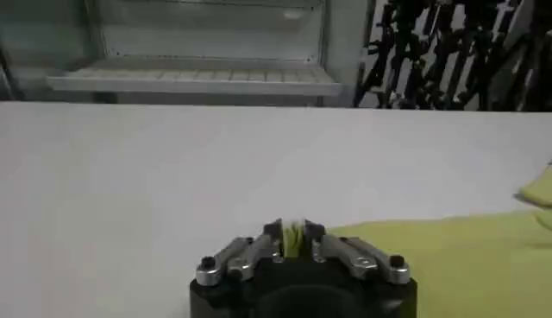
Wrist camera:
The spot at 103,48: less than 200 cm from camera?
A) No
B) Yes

B) Yes

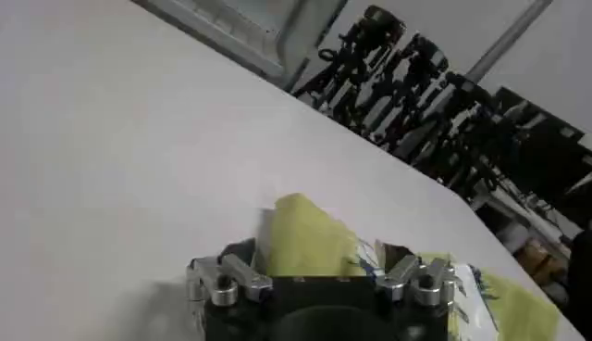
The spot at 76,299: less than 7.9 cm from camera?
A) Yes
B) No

B) No

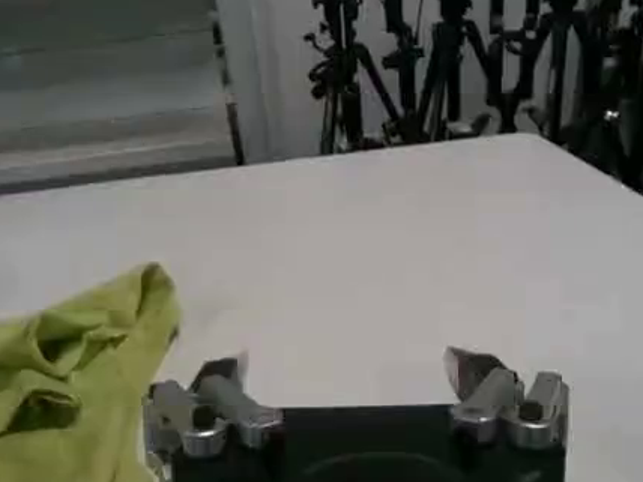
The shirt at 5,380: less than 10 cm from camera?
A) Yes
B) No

B) No

